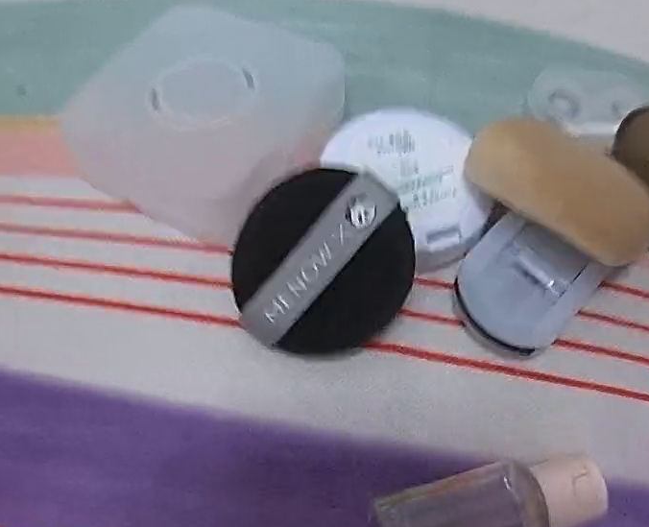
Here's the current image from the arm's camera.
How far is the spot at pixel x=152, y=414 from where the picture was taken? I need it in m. around 0.162 metres
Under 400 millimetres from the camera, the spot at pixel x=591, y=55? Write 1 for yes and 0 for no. 1
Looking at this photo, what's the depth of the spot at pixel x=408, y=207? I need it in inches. around 7.0 inches
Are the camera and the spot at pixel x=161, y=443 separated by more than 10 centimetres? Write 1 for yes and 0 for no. 1
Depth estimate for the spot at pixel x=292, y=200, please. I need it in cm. around 16.9 centimetres
